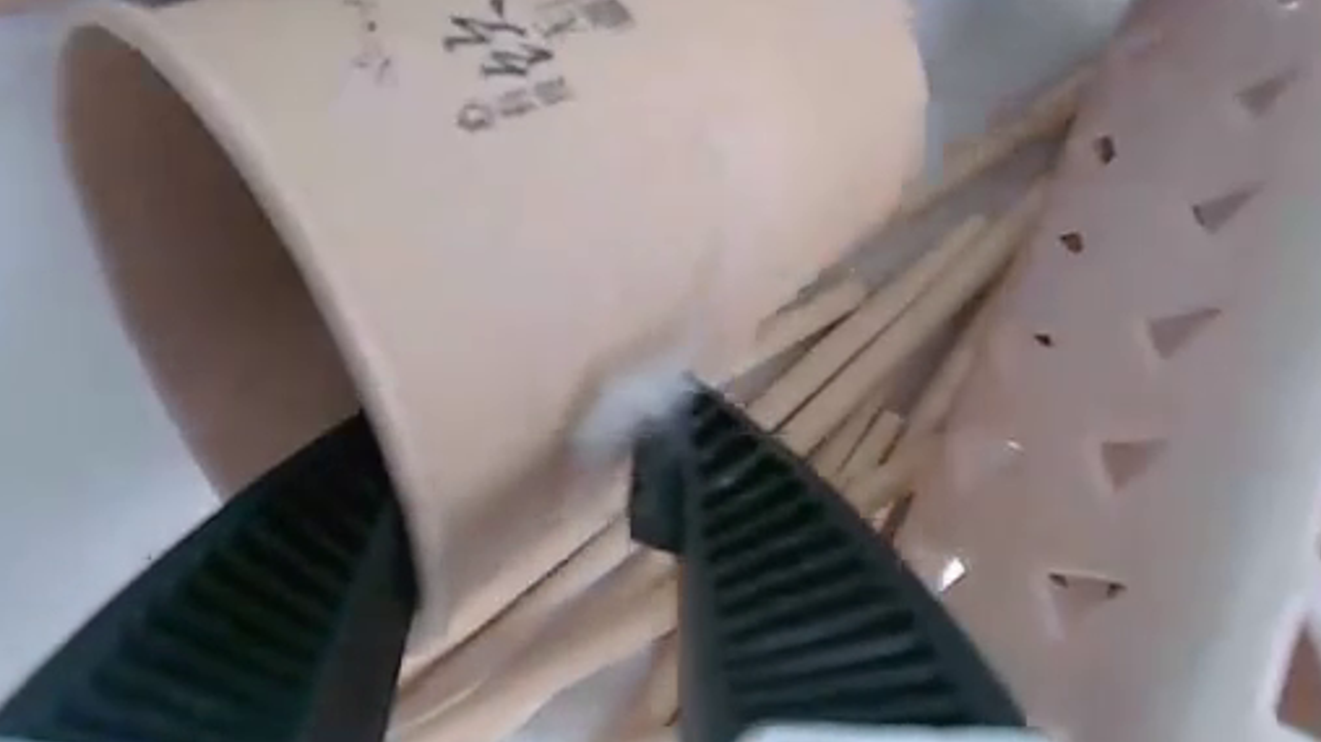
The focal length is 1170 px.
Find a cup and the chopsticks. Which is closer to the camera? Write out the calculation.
Cup: pixel (527, 141), depth ≈ 11.0 cm
Chopsticks: pixel (840, 350), depth ≈ 18.5 cm
Depths: 11.0 < 18.5
Closer: cup
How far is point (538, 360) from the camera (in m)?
0.11
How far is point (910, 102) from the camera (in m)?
0.15
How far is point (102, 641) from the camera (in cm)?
9.2
